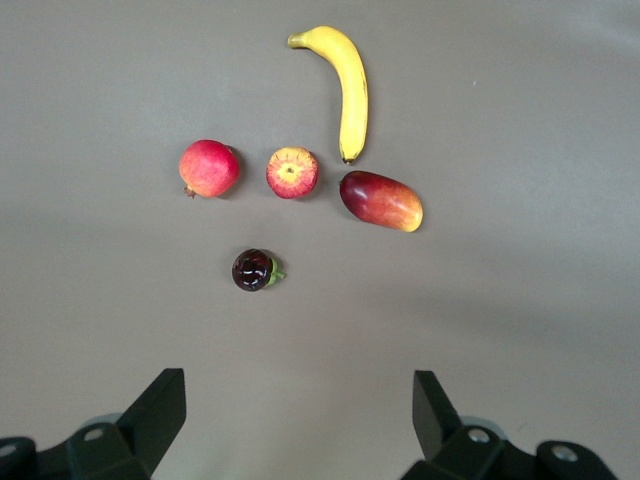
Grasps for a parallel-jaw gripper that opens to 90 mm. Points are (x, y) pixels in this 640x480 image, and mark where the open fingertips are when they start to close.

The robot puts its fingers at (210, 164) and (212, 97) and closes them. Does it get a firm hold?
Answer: No

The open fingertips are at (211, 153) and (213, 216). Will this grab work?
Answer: No

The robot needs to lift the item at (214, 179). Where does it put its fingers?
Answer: [[209, 201], [211, 136]]

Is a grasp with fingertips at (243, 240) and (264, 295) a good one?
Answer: Yes

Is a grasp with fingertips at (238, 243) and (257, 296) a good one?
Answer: Yes

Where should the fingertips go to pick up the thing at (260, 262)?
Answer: [[238, 246], [276, 288]]

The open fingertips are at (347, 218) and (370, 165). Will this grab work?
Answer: Yes

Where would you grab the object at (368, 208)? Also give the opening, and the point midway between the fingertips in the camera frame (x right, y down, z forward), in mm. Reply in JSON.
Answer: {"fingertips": [[371, 230], [388, 170]], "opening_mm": 88, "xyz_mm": [80, -61, 546]}

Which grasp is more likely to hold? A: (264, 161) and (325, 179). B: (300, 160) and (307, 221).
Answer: A

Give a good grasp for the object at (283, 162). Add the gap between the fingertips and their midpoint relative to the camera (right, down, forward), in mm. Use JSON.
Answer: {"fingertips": [[291, 205], [297, 140]], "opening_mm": 89, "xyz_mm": [-40, -99, 541]}

